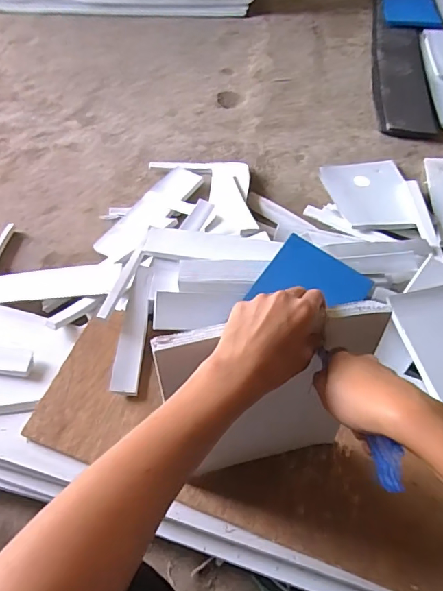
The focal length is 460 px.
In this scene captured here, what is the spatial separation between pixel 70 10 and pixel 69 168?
0.874 meters

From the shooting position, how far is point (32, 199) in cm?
101.2

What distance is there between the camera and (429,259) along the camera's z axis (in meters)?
0.791

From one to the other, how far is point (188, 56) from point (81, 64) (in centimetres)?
32.9

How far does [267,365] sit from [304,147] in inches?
35.55

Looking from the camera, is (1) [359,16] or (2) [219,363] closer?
(2) [219,363]

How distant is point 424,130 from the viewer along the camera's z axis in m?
1.119

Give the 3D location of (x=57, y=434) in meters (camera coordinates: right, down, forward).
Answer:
(-0.226, 0.191, 0.631)

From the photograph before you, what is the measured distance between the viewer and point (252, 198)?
0.997 m

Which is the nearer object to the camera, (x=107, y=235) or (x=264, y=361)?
(x=264, y=361)

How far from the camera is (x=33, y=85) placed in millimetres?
1304

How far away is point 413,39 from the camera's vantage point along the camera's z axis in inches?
55.14

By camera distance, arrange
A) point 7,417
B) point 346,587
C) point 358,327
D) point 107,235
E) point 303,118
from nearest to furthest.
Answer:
point 358,327 → point 346,587 → point 7,417 → point 107,235 → point 303,118

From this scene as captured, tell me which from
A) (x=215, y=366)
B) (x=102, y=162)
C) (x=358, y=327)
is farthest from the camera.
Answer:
(x=102, y=162)

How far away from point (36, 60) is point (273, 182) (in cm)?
89.7

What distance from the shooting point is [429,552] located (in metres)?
0.531

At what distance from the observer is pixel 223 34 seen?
1.459m

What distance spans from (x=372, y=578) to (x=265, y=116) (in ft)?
3.450

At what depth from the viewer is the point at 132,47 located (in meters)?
1.465

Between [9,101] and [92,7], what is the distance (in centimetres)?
58.7

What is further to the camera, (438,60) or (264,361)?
(438,60)

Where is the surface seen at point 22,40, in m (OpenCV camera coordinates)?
(-0.638, -0.818, 1.467)

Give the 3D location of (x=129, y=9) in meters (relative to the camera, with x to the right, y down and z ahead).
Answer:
(-0.316, -0.989, 1.583)
